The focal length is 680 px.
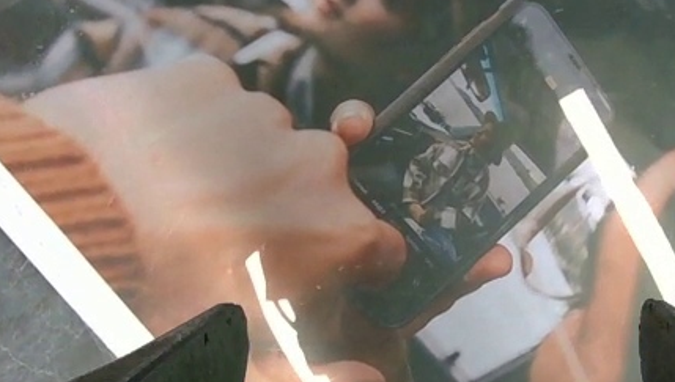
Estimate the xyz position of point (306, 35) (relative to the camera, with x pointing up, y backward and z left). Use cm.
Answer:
(6.1, -27.6, 1.1)

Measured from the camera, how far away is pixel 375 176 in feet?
0.92

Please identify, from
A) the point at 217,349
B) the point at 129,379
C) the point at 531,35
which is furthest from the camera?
the point at 531,35

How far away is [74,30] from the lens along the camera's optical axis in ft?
0.92

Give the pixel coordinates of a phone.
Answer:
[402, 164]

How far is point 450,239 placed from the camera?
0.28 metres

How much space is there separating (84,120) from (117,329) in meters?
0.08

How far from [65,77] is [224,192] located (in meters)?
0.07

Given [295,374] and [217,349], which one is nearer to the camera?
[217,349]

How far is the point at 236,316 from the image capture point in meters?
0.14

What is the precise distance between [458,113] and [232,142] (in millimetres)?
91

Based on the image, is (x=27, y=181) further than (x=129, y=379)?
Yes

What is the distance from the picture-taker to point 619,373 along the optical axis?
282 mm

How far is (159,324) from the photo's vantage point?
28.6cm

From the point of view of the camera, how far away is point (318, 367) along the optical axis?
28.5 cm

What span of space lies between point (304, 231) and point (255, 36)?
0.258 ft

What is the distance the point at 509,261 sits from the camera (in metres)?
0.28

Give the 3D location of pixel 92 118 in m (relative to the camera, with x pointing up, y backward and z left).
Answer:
(0.027, -0.281, 0.092)
